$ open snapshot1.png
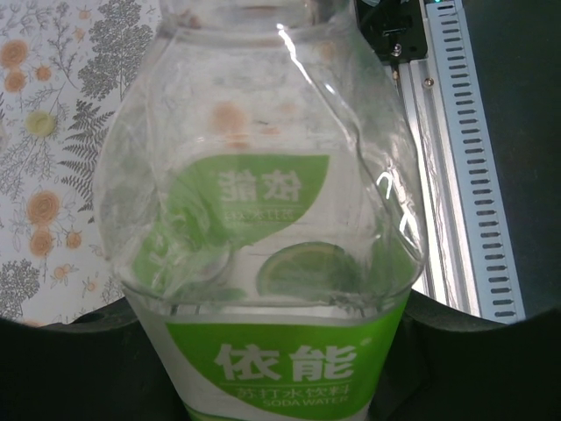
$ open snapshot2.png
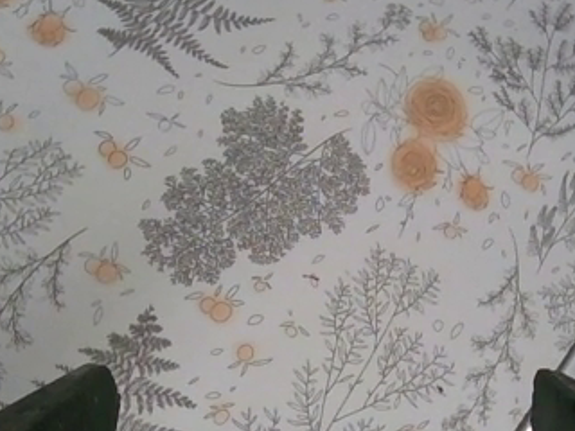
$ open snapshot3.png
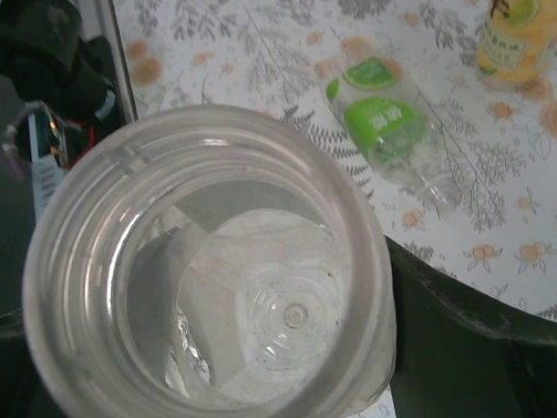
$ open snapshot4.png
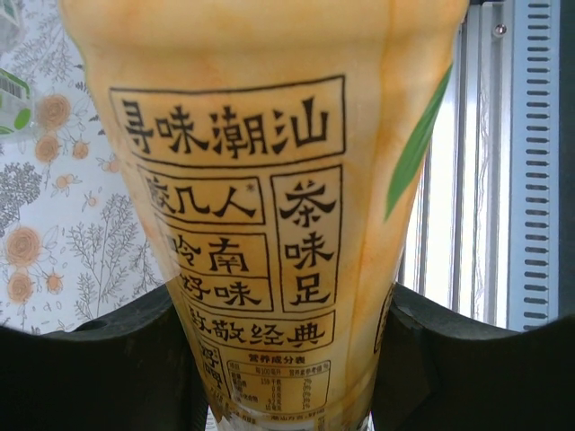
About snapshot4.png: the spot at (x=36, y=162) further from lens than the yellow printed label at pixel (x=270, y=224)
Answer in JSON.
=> {"result": true}
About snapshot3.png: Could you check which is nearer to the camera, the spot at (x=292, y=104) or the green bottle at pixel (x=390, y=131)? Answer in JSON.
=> {"result": "green bottle at pixel (x=390, y=131)"}
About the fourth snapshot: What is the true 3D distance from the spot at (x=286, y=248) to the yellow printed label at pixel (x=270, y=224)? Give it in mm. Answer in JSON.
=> {"result_mm": 6}
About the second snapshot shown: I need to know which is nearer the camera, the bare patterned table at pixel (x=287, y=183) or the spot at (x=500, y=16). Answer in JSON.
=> {"result": "bare patterned table at pixel (x=287, y=183)"}
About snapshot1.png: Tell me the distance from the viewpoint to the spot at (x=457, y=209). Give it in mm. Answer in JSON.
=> {"result_mm": 351}
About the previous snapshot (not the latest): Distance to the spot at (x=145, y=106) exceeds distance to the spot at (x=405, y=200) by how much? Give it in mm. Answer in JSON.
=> {"result_mm": 106}
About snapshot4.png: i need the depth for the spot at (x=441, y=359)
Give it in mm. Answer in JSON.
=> {"result_mm": 63}
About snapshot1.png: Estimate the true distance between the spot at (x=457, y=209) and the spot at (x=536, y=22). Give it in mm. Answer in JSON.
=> {"result_mm": 233}
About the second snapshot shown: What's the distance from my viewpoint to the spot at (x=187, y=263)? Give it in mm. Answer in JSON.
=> {"result_mm": 363}
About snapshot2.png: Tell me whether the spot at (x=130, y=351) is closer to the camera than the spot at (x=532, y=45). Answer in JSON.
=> {"result": true}
